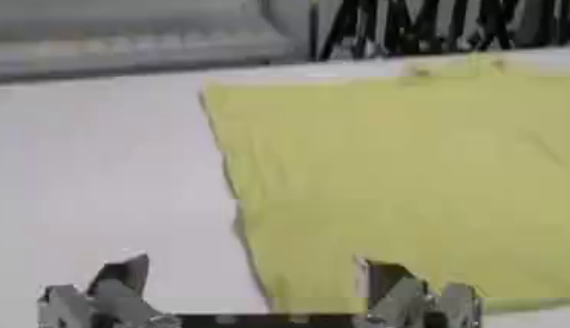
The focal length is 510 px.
Prompt: Figure out whether the spot at (245, 40) or the spot at (71, 209) is nearer the camera.
Response: the spot at (71, 209)

Prompt: Distance, the spot at (293, 189) to the spot at (423, 250)?
Response: 4 in

Prompt: what's the real distance the spot at (134, 13) to the spot at (245, 40)
Response: 18 in

Prompt: The spot at (134, 13) vs the spot at (423, 250): how much deeper into the scene is the first?
Response: 42 in

Prompt: Depth of the spot at (463, 32) from the viewer?
Response: 58 in

Prompt: Estimate depth: the spot at (336, 103).
Response: 23 in

Prompt: What distance separates the spot at (293, 189) from the camera?
Response: 16 in

